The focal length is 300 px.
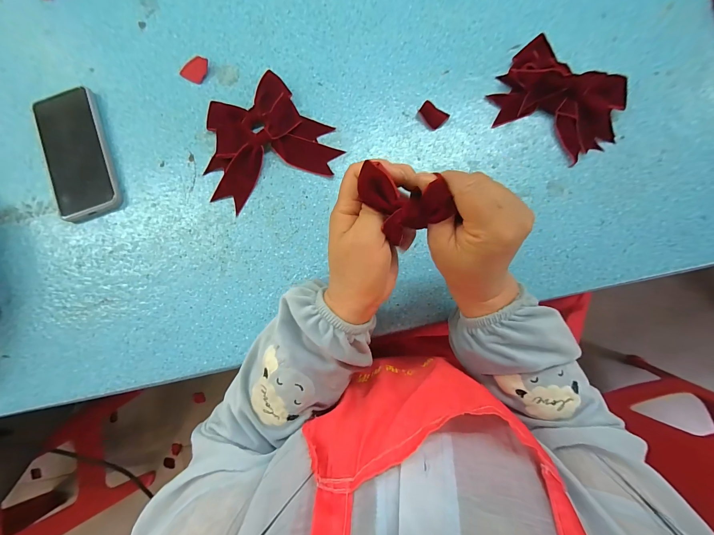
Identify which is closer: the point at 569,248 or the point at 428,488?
the point at 428,488

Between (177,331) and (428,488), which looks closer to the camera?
(428,488)

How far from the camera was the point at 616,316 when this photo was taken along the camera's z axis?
1.15m

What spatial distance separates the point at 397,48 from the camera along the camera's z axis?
0.39 metres

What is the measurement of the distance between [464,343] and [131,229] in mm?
412

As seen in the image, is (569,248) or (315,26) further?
(315,26)

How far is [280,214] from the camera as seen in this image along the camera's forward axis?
0.38 meters

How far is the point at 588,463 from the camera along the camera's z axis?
0.24 metres

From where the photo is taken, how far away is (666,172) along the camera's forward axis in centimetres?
35.6

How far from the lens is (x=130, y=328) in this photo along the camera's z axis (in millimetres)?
369

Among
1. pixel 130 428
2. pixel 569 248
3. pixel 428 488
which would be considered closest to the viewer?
pixel 428 488

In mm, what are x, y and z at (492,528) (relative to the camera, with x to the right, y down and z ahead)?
(82, 157, 183)

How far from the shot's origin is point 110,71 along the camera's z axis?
0.40m

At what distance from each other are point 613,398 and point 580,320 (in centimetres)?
58.2

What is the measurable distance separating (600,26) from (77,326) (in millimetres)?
745

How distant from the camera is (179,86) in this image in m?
0.40

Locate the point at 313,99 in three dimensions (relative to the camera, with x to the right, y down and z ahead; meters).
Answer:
(-0.055, -0.213, 0.386)

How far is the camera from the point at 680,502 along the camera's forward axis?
21.3 cm

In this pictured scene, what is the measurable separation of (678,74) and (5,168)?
843 mm

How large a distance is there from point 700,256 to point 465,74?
343mm

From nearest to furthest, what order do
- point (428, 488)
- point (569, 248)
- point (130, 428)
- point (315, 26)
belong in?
point (428, 488) → point (569, 248) → point (315, 26) → point (130, 428)

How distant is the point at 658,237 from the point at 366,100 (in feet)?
1.25

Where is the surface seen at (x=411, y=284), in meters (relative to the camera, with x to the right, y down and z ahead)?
(0.064, 0.021, 0.358)
